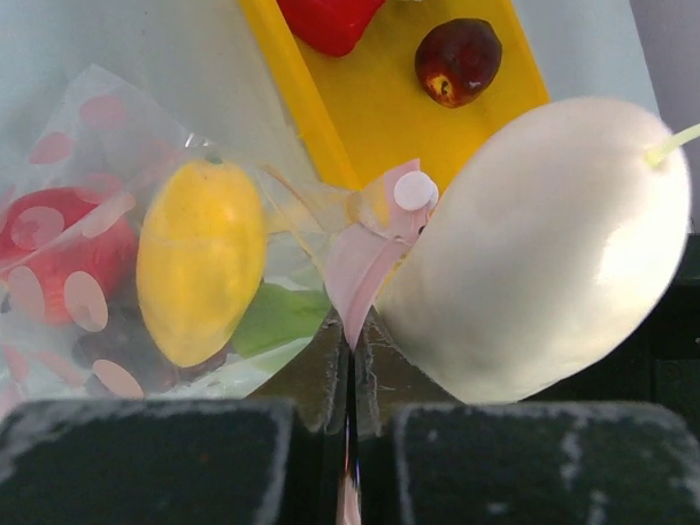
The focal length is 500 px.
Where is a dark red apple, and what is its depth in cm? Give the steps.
Pixel: (459, 51)
Edges: (426, 91), (491, 26)
Size in the image = √((491 − 426)² + (91 − 26)²) = 92 px
Physical size ≈ 8.2 cm
Distance = focal length × physical size ÷ size in the image = 500 × 8.2 ÷ 92 = 44.6 cm
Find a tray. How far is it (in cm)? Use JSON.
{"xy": [371, 123], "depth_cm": 44.8}
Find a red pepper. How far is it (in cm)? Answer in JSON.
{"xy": [330, 2], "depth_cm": 37.7}
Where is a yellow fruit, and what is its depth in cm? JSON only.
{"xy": [205, 254], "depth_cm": 25.3}
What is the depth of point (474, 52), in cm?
43.0
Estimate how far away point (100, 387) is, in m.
0.309
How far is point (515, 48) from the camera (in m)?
0.469
